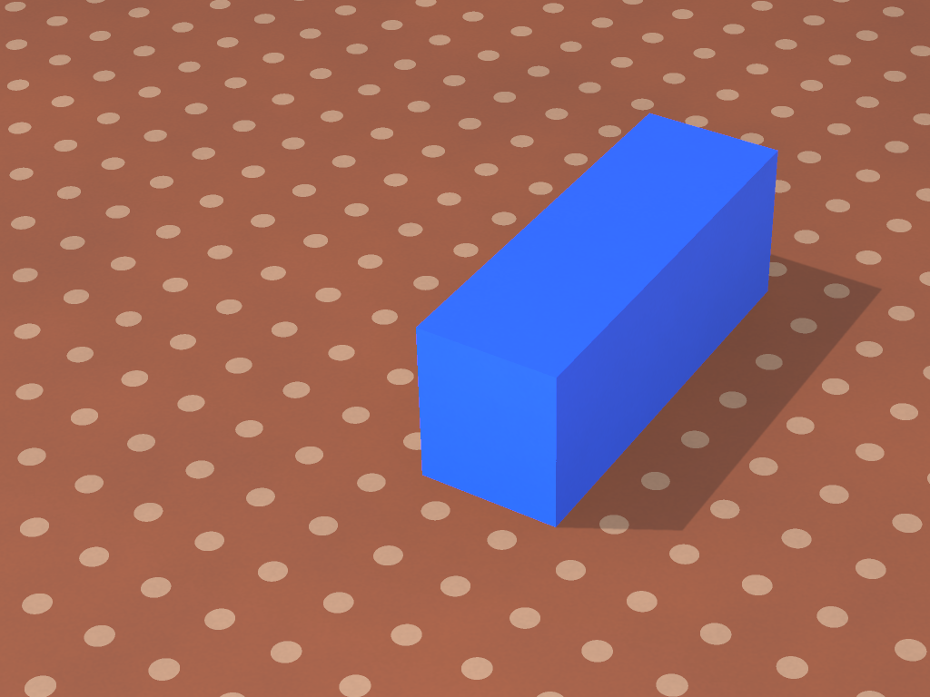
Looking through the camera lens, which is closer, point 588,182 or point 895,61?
point 588,182

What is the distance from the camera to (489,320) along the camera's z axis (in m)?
0.414

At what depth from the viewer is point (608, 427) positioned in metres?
0.428

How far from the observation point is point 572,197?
0.448 m

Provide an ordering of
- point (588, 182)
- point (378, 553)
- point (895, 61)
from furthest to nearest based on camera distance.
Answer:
point (895, 61) → point (588, 182) → point (378, 553)

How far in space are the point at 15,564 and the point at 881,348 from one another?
18.4 centimetres

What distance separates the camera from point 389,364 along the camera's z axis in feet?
1.522

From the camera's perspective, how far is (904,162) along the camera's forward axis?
0.524 metres

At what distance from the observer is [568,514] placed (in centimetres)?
42.4

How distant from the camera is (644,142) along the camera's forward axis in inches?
18.29

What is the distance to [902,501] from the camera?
1.394 ft

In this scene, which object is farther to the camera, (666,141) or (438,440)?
(666,141)

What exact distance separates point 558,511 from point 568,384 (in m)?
0.028

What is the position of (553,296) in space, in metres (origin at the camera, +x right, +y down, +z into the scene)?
(0.017, -0.010, 0.420)

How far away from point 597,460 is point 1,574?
0.116 meters

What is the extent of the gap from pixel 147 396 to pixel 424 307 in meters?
0.064

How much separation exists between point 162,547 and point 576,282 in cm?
9.4

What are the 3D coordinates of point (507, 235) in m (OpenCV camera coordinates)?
(0.010, -0.026, 0.502)

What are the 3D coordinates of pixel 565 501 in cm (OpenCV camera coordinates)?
(1.9, 2.9, 42.1)

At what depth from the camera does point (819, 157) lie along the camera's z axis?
1.727 ft

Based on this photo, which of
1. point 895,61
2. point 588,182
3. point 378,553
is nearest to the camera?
point 378,553

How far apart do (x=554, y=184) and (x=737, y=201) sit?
0.078 meters
